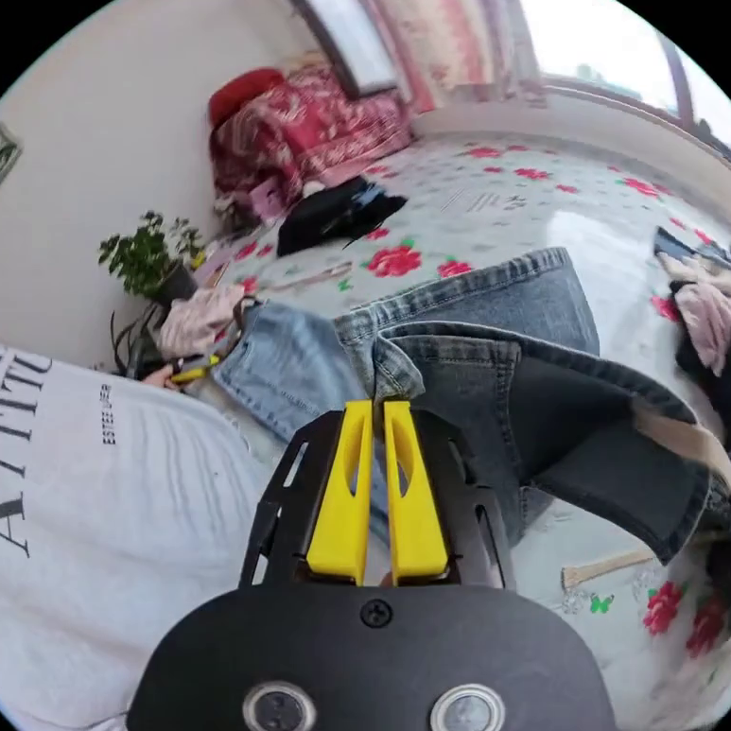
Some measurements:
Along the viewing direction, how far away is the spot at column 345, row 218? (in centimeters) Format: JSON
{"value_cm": 75.3}
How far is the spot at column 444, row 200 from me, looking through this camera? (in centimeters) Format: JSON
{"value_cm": 78.6}
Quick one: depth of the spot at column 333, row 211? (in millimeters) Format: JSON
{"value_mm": 783}
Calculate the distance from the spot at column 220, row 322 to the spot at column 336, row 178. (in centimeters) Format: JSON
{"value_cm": 99.9}
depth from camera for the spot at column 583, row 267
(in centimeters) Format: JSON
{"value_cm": 45.2}
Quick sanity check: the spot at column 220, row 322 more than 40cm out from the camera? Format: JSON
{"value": true}
